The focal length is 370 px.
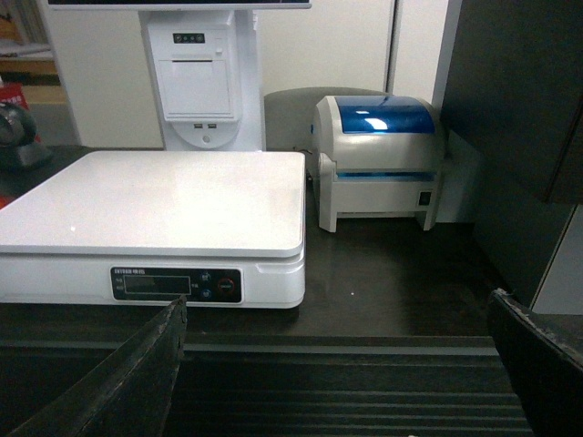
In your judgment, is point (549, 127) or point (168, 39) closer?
point (549, 127)

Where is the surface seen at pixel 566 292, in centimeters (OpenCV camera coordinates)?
(27.8, 6.9, 37.9)

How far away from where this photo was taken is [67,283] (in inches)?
14.80

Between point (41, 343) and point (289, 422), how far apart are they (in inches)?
10.88

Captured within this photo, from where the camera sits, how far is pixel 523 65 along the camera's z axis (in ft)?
1.00

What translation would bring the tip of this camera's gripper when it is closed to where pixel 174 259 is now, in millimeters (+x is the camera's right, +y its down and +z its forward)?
(-129, 10, 260)

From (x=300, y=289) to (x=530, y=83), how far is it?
0.28 meters

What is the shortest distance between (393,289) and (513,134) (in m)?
0.21

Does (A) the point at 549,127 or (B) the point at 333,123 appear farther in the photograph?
(B) the point at 333,123

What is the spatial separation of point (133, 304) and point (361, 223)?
0.34 metres

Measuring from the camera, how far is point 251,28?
0.58 metres

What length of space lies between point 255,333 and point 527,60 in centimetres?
34.5

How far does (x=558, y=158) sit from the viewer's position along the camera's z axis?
0.865 feet

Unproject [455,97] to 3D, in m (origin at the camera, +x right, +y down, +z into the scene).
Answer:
(0.202, -0.165, 0.470)

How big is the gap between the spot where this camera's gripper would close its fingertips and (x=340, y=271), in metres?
0.37

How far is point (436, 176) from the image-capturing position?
1.650 ft

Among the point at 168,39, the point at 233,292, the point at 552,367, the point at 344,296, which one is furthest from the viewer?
the point at 168,39

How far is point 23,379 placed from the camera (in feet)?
1.27

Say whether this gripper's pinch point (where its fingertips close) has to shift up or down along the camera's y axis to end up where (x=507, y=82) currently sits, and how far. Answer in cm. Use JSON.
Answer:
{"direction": "up", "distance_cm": 15.2}

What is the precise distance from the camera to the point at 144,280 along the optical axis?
1.202 ft

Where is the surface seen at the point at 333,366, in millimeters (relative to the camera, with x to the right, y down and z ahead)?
(39, 149, 390)

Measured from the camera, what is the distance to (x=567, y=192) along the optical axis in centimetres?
27.6

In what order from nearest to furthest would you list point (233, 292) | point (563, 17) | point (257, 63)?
point (563, 17)
point (233, 292)
point (257, 63)

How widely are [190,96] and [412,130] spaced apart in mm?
348

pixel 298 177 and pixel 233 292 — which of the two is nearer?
pixel 233 292

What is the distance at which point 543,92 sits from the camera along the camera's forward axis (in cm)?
28.0

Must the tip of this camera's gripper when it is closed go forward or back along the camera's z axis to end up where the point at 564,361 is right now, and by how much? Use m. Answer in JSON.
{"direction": "back", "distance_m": 0.028}
